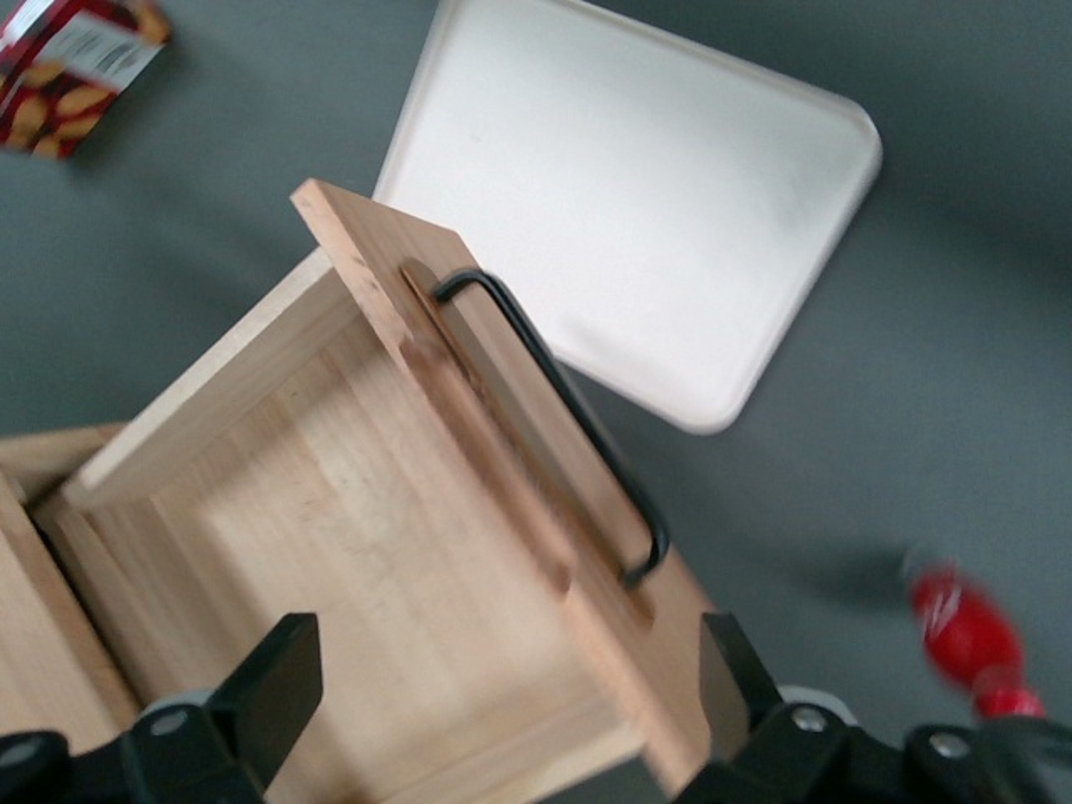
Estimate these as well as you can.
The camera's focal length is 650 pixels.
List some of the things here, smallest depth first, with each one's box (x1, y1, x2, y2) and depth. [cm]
wooden drawer cabinet: [34, 183, 712, 804], 37.2 cm
red bottle: [910, 561, 1045, 719], 39.4 cm
white rectangular tray: [375, 0, 881, 432], 52.1 cm
red snack box: [0, 0, 171, 159], 60.4 cm

